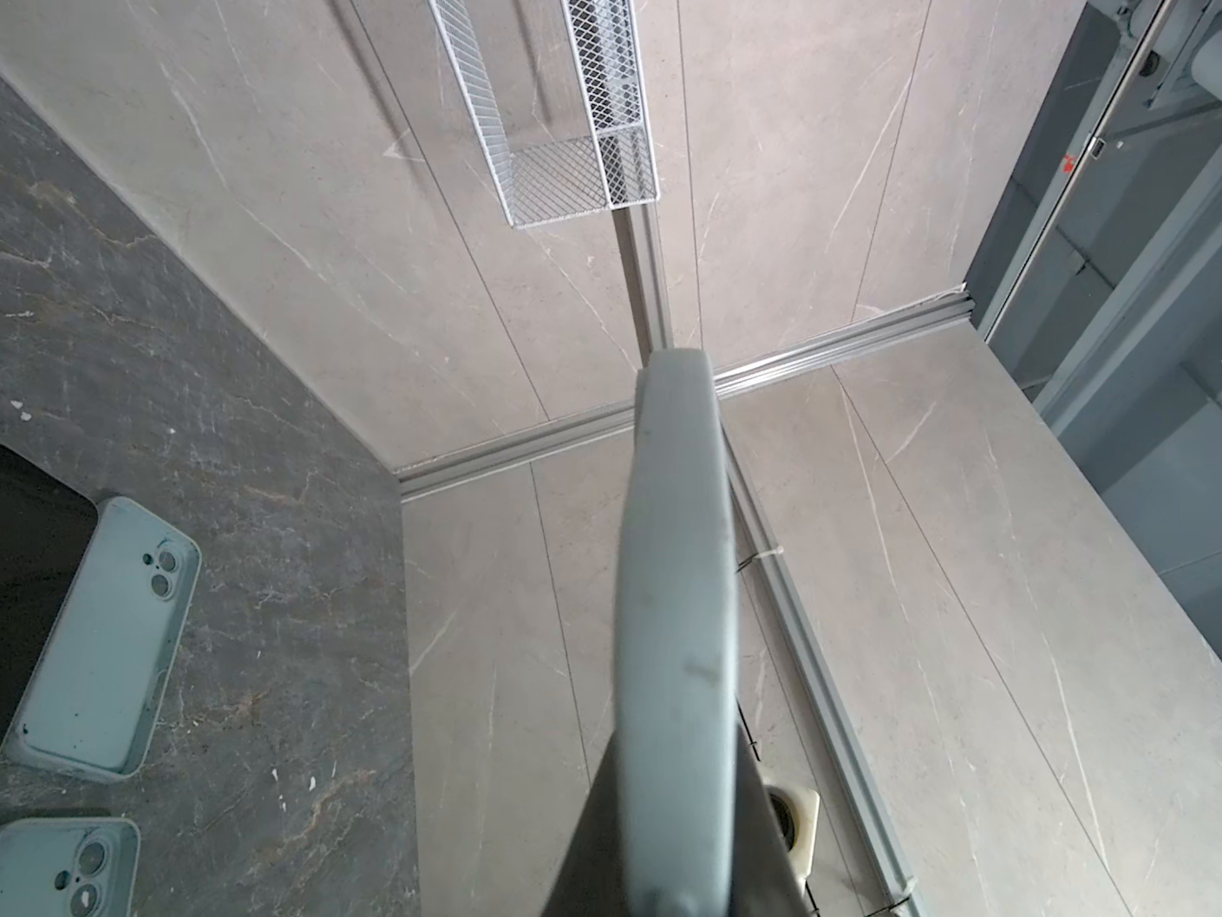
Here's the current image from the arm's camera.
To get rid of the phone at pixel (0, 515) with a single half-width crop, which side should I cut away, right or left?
Left.
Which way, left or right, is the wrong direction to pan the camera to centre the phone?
Right.
